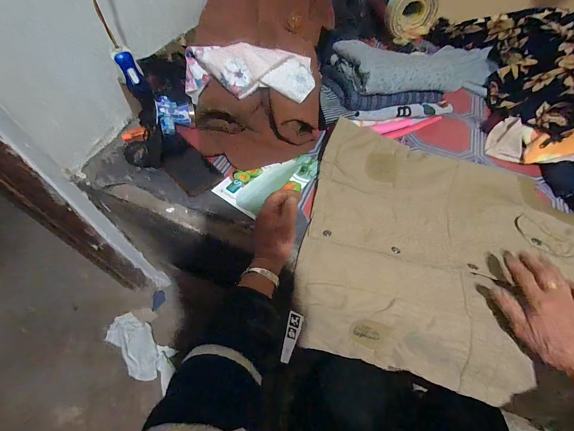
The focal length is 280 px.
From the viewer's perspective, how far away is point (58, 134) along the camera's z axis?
1.549 ft

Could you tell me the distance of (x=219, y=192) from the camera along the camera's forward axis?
0.505m

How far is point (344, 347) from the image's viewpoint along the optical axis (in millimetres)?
455

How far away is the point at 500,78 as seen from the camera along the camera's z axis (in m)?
0.784

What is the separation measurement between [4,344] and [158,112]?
0.832m

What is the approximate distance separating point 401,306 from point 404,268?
2.35 inches

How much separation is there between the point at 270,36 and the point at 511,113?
0.624 meters

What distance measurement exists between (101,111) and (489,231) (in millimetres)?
759

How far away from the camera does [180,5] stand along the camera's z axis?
0.648 meters

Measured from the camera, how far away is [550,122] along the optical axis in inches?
23.90

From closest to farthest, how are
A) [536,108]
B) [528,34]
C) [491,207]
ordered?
[491,207] → [536,108] → [528,34]

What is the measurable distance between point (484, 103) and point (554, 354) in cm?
68.4

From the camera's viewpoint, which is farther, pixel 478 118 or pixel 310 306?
pixel 478 118

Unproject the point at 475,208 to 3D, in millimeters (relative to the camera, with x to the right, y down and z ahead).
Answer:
(353, -13, 516)

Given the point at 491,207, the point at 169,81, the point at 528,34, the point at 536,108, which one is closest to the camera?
the point at 491,207

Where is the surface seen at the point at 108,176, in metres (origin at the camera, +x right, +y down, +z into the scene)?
(-0.333, -0.073, 0.516)

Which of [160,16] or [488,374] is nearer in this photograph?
[488,374]

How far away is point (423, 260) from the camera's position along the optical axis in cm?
45.0

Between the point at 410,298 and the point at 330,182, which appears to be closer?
the point at 410,298

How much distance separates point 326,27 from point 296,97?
280 mm

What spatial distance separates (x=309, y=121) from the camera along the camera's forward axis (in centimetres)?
57.0

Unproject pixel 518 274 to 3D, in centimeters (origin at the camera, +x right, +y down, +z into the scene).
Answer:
(33.6, 8.5, 39.9)

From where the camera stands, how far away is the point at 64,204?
1.921 ft
